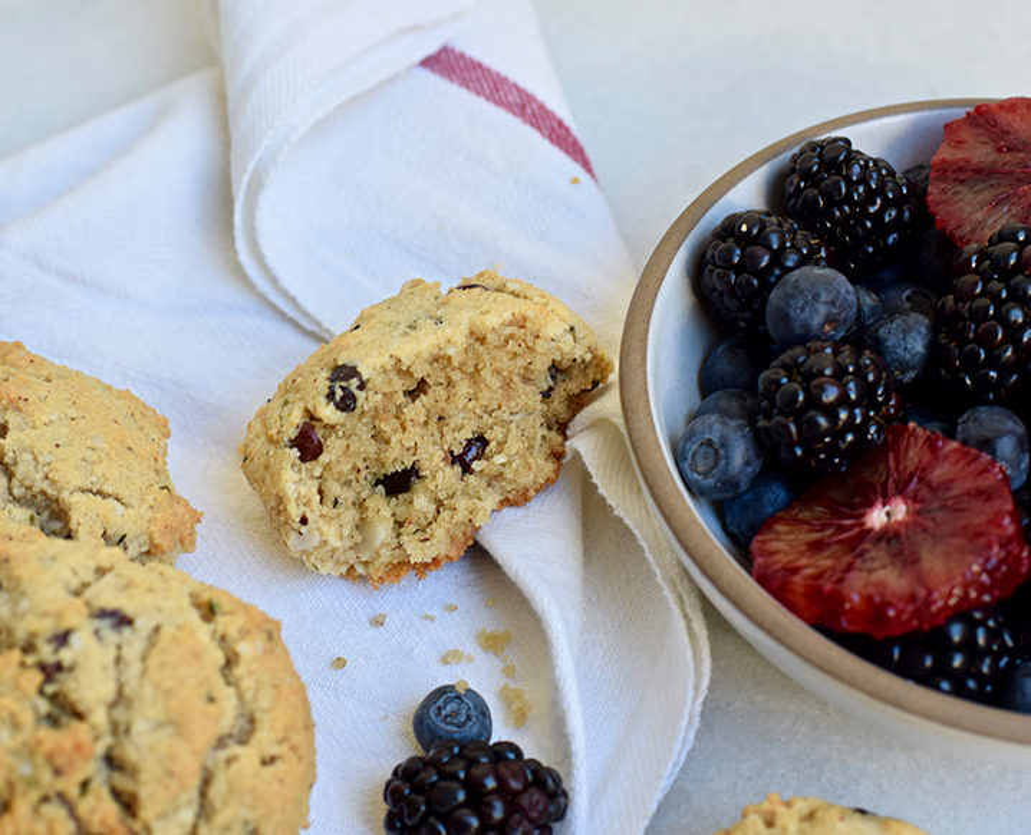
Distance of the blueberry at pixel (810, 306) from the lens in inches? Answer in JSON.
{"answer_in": 11.2}
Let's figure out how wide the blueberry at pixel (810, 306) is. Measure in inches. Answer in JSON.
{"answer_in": 0.6}
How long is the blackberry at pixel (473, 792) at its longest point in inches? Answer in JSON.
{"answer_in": 1.1}
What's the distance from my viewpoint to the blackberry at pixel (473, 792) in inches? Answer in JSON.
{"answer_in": 10.7}
